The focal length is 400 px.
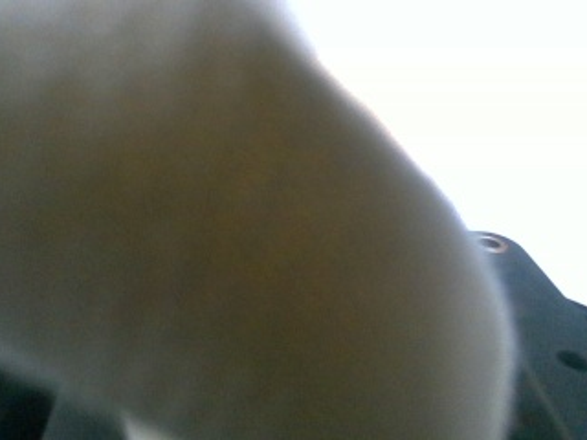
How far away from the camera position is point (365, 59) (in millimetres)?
265

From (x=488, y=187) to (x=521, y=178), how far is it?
0.024m

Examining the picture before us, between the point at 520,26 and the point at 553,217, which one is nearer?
the point at 553,217

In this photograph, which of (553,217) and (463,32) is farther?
(463,32)

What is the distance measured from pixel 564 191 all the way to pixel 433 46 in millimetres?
125

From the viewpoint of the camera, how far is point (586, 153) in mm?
265

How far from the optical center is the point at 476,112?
26.3 centimetres

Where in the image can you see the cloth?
(182,228)

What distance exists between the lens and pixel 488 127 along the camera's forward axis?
0.260 metres

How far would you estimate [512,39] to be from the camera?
0.950 feet

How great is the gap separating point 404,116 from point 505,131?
67 mm

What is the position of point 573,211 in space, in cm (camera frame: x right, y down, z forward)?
(16.7, -0.5, 24.9)

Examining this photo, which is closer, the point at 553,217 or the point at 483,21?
the point at 553,217

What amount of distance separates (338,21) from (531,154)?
15.2 cm

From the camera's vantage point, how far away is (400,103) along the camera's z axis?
0.256 meters

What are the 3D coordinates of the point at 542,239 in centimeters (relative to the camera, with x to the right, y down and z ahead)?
(14.3, 1.1, 23.9)

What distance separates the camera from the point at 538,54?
288 millimetres

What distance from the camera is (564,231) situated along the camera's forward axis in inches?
9.56
